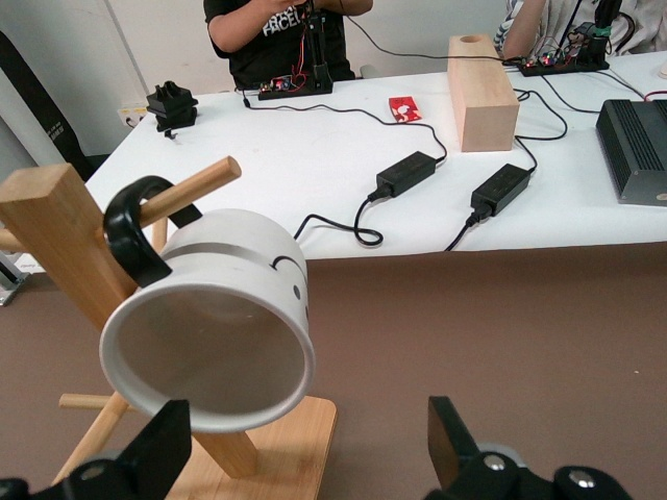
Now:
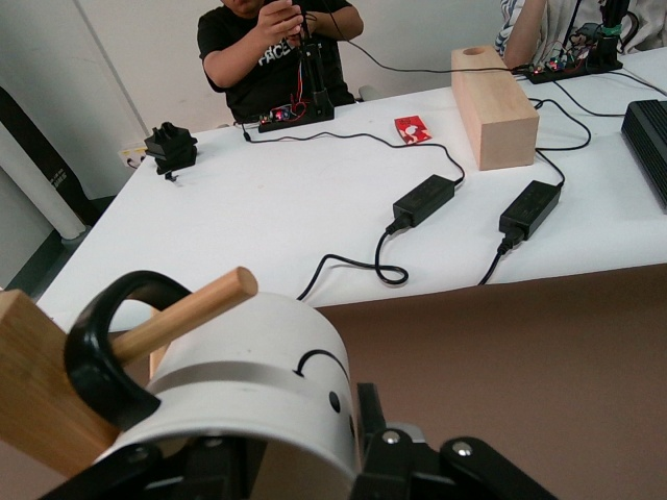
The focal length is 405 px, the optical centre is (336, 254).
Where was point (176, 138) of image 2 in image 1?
[178, 97]
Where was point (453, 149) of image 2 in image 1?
[440, 130]
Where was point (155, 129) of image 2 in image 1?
[158, 87]
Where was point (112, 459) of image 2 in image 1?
on the gripper
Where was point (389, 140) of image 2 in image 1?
[381, 117]
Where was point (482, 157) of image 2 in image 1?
[464, 139]
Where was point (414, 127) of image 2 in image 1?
[406, 107]
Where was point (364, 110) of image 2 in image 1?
[361, 87]
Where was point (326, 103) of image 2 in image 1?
[326, 77]
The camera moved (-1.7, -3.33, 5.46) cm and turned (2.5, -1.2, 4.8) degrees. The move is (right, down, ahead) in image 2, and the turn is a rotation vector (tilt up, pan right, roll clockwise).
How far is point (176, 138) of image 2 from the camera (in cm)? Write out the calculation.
Match in image 1: (178, 97)
Lens distortion: small
With the camera's turn undone = (178, 97) rotated by (-2.5, 1.2, -4.8) degrees = (178, 131)
Disparity in y = 131 - 138 = -7 px, too small to triangulate
Depth ≈ 93.2 cm
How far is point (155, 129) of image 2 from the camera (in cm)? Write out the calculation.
Match in image 1: (158, 87)
Lens distortion: small
With the camera's turn undone = (158, 87) rotated by (-2.5, 1.2, -4.8) degrees = (159, 123)
Disparity in y = 123 - 129 = -6 px, too small to triangulate
Depth ≈ 94.4 cm
